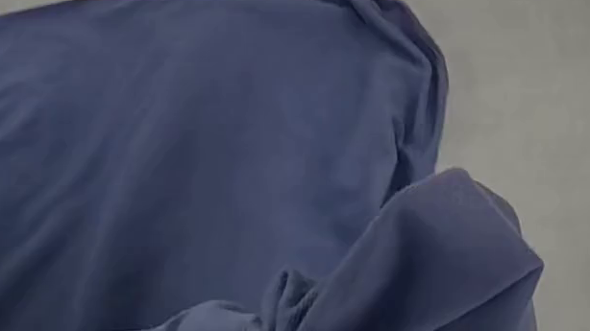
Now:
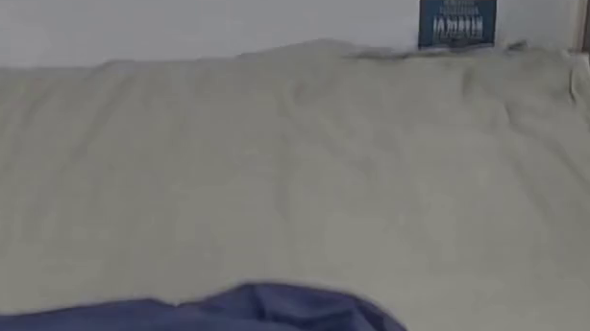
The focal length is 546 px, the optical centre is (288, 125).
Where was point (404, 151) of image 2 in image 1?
out of view
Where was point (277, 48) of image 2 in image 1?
out of view
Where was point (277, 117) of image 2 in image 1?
out of view
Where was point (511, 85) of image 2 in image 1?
out of view
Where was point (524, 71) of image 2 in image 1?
out of view
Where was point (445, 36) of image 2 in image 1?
out of view
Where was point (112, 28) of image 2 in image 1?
out of view
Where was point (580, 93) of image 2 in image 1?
out of view
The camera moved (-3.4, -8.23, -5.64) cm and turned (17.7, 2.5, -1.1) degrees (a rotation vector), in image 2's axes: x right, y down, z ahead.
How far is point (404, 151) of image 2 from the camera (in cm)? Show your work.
Same point in image 1: out of view, so can't triangulate
Estimated depth: about 70.4 cm
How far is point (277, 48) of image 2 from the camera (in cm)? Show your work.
Same point in image 1: out of view, so can't triangulate
Estimated depth: about 115.4 cm
